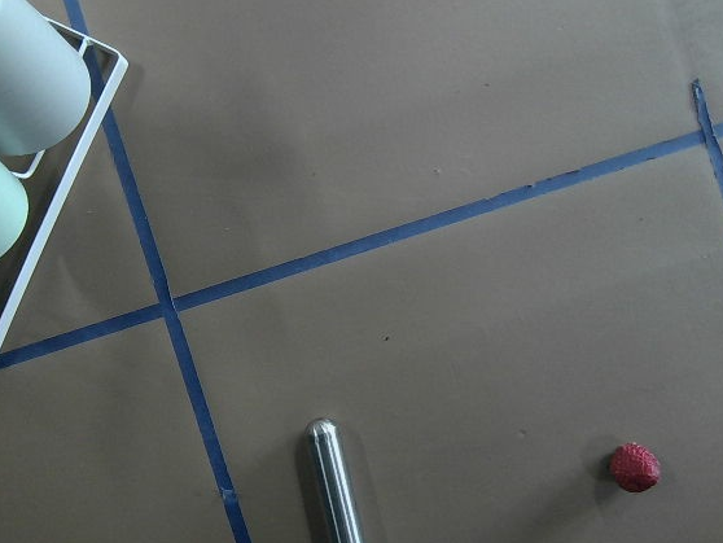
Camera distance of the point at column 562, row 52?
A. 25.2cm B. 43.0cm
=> B. 43.0cm
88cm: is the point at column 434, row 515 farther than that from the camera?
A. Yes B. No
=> B. No
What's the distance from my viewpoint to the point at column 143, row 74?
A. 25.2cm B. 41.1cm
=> B. 41.1cm
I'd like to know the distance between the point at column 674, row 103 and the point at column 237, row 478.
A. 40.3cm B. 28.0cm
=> A. 40.3cm
